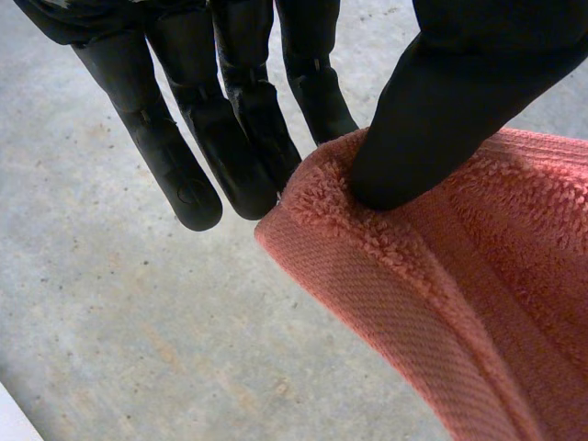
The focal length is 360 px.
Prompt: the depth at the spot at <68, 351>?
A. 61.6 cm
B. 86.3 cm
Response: A

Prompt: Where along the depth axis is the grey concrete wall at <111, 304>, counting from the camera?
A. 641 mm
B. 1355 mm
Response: A

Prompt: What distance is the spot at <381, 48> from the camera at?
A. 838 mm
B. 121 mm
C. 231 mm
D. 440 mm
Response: A

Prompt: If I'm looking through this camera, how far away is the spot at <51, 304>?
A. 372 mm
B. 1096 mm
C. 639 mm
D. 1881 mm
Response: C

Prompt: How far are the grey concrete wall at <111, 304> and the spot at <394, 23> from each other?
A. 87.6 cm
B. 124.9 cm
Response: A

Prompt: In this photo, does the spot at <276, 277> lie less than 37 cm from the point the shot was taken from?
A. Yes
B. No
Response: B

